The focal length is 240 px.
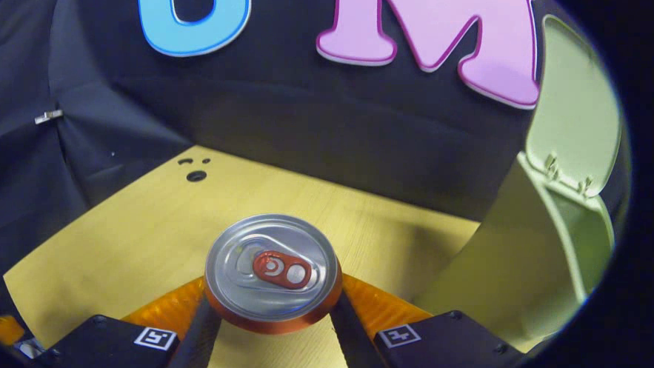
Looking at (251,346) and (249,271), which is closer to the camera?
(249,271)

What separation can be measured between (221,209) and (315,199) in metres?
0.201

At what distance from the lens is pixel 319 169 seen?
529 millimetres

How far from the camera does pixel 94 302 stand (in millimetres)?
199

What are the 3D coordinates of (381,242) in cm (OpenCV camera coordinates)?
(10.6, 12.4, 43.4)

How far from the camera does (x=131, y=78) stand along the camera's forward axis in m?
0.406

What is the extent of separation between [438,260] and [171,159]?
796 mm

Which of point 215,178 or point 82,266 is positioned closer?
point 82,266

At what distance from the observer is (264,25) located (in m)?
0.284

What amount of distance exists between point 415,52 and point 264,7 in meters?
0.232

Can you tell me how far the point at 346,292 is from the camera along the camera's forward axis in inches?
4.57

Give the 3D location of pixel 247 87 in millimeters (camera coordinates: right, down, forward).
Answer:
(-140, -205, 391)

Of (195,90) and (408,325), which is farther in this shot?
(195,90)

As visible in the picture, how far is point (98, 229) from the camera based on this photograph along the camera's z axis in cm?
32.1

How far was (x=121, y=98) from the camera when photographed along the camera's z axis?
466mm

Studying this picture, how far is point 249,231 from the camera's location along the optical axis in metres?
0.097

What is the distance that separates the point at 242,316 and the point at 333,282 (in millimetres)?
41
